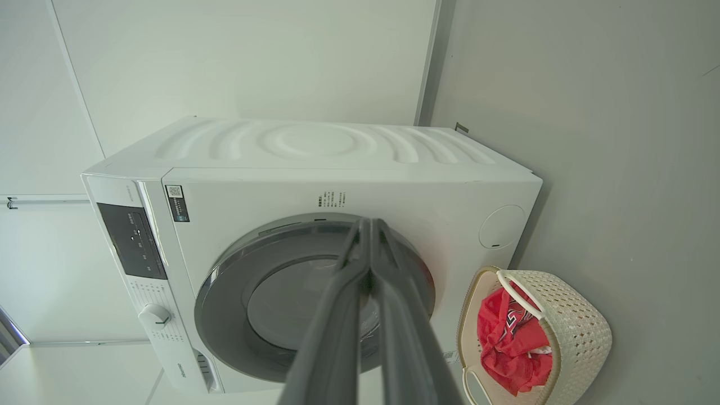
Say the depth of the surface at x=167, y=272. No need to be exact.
48 cm

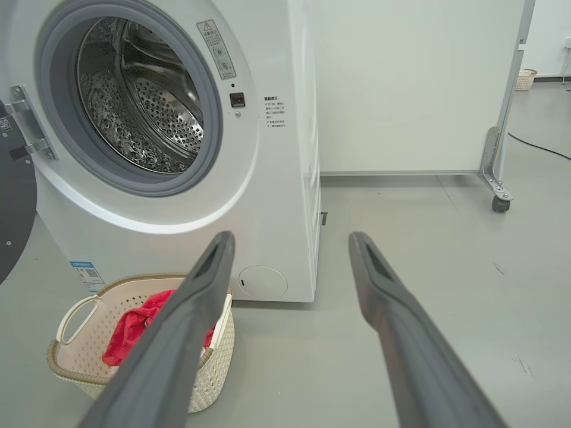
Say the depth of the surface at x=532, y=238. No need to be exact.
80 cm

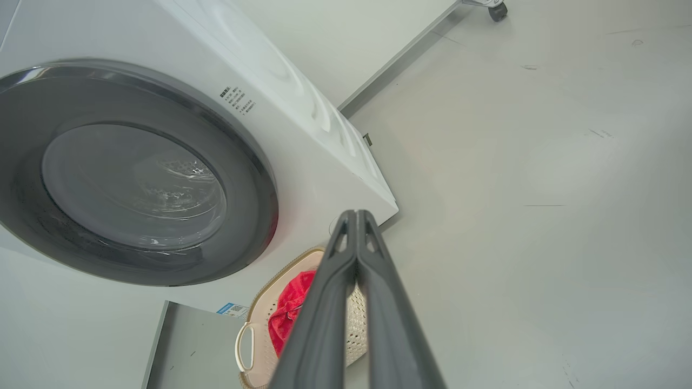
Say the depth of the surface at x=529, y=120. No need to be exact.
57 cm

